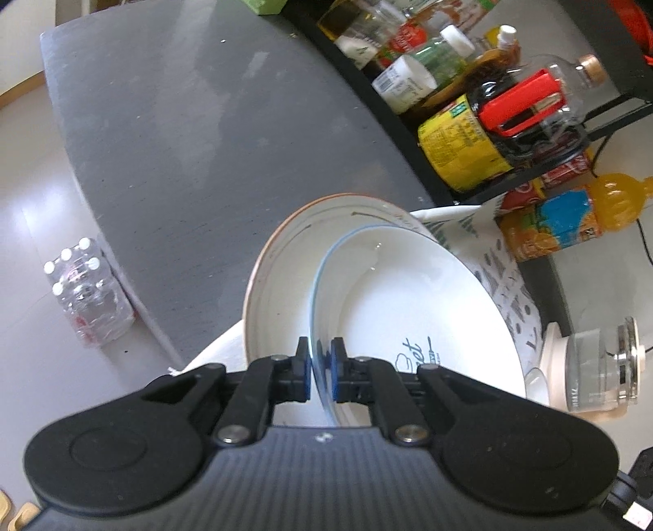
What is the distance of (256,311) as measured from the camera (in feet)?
0.498

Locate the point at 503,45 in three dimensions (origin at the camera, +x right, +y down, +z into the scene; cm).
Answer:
(18.9, -23.8, 20.8)

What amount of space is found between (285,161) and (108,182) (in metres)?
0.138

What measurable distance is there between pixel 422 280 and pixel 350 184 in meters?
0.107

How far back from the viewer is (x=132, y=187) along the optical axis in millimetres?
167

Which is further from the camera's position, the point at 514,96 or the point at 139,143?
the point at 514,96

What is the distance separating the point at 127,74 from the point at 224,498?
285 millimetres

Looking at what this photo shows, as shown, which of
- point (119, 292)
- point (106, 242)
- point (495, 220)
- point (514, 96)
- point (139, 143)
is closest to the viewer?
point (106, 242)

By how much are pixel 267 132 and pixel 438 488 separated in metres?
0.255

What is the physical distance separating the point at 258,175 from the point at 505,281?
14.23 inches

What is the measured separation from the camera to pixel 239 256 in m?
0.197

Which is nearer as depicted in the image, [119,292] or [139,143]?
[139,143]

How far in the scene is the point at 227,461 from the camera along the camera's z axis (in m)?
0.049

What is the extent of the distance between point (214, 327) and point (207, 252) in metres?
0.048

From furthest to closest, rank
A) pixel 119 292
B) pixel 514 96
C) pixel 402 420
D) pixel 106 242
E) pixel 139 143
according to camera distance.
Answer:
pixel 119 292
pixel 514 96
pixel 139 143
pixel 106 242
pixel 402 420

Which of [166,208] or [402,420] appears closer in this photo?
[402,420]

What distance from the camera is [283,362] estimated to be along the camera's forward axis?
0.105m

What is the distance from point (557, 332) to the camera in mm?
434

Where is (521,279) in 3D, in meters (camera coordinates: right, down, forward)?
(0.315, 0.010, 0.408)

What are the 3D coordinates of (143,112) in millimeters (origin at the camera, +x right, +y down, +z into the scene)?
(-136, -122, 179)

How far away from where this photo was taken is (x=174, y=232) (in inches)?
6.98

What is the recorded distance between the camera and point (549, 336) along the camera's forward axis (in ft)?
1.387

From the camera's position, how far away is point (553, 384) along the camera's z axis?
370mm
